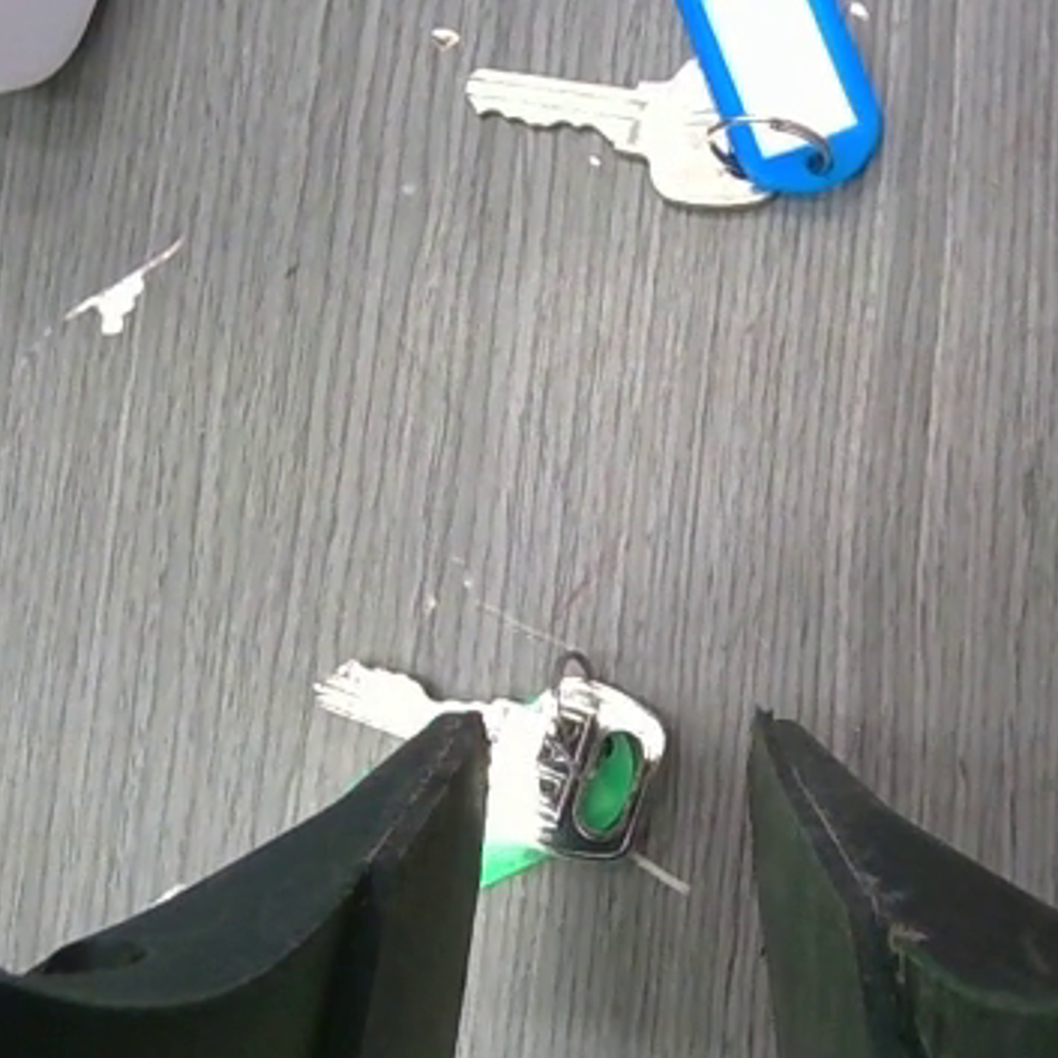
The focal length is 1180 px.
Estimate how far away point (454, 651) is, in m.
0.176
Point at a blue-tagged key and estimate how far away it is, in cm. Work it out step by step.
Pixel: (756, 1)
Edges: (707, 77), (845, 27)
Apparent size = √((845 − 707)² + (77 − 27)²) = 147 px
Real size ≈ 2.1 cm
Distance = focal length × real size / apparent size = 1180 × 2.1 / 147 = 16.9 cm
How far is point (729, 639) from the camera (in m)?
0.169
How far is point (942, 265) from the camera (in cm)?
16.9
